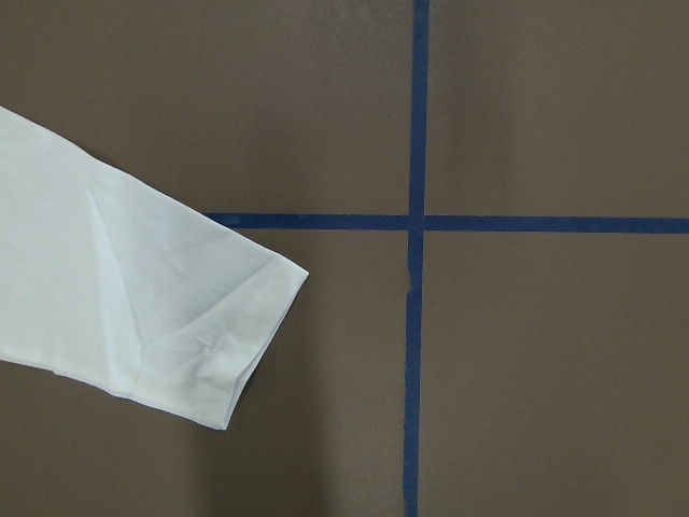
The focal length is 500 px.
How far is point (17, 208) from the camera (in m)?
0.33
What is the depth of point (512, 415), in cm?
32.7
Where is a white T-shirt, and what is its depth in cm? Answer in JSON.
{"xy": [132, 296], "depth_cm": 33.2}
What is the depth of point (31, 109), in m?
0.33
